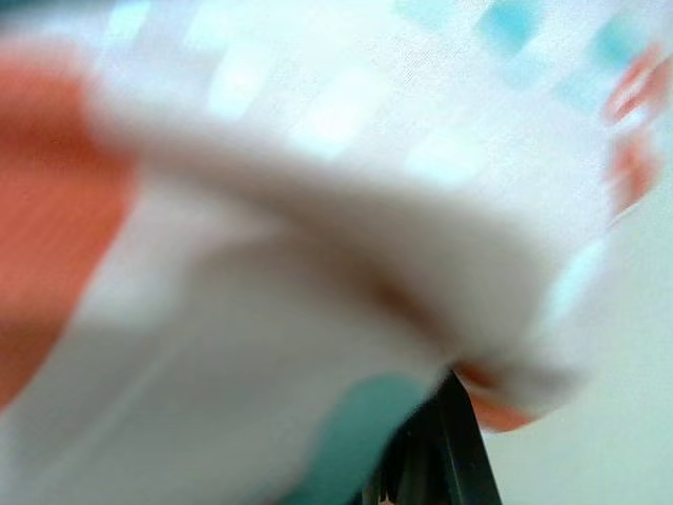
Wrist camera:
what depth is the surface at (x=63, y=472) at
A rough figure will do.
3 inches.
What is the depth value of the surface at (x=70, y=456)? A rough figure will do.
3 inches.
